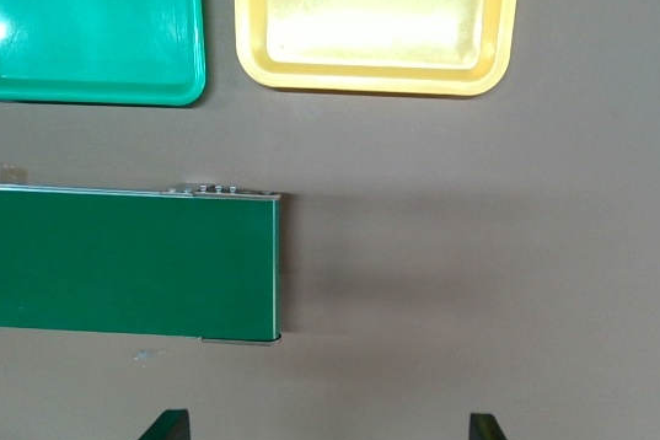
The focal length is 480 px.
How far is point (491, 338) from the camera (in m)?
0.573
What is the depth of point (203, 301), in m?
0.489
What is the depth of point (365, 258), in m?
0.546
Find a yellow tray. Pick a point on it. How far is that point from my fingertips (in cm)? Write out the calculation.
Where the fingertips would meet: at (334, 424), depth: about 16.4 cm
Yellow tray: at (364, 22), depth: about 47.4 cm
Ahead = object depth - fingertip depth = 47.4 - 16.4 = 31.0 cm
Right of the fingertips: about 1.0 cm
Down from the fingertips: about -28.9 cm
Distance = sqrt(ahead^2 + right^2 + down^2) = sqrt(31.0^2 + 1.0^2 + (-28.9)^2) = 42.4 cm
